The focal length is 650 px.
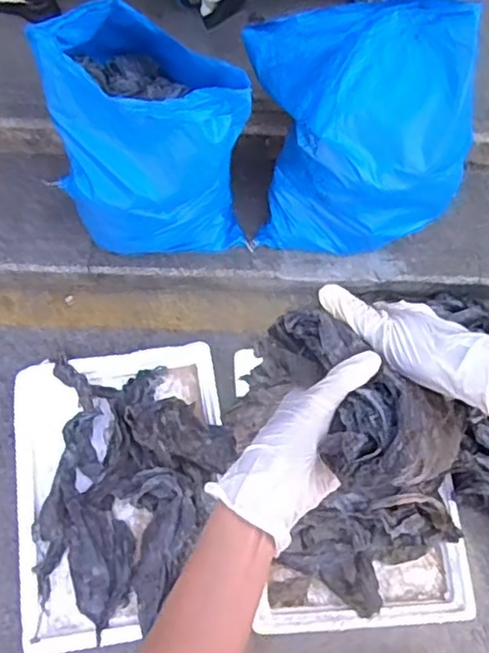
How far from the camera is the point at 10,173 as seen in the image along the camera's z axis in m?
1.599

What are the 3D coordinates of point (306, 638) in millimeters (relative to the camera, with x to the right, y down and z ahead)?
(124, 621, 1305)

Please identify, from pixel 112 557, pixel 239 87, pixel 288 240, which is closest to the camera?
pixel 239 87

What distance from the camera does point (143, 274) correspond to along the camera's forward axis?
1536 mm

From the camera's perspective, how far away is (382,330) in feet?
1.457

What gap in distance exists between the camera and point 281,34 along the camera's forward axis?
1.284 meters

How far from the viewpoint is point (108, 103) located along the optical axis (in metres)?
1.082

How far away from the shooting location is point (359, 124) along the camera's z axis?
3.957ft

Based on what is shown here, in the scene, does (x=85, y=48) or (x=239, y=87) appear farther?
(x=85, y=48)

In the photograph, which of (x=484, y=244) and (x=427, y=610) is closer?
(x=427, y=610)

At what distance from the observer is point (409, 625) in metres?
1.307

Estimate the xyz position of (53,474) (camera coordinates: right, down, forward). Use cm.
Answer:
(-41.6, 32.3, 142.0)

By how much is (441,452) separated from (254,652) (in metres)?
1.056

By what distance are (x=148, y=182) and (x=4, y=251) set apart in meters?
0.513

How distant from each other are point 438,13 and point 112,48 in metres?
0.586

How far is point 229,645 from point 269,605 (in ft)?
3.398

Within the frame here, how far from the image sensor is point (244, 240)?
1.510 m

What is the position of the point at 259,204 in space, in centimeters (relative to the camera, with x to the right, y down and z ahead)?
(3.8, -30.1, 161.0)

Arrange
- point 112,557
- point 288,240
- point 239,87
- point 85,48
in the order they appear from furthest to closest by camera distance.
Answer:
point 288,240 → point 112,557 → point 85,48 → point 239,87

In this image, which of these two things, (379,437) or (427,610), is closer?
(379,437)

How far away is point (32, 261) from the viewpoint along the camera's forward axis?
4.945ft

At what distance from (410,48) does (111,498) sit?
1057mm

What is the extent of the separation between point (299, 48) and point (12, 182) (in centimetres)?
77.0
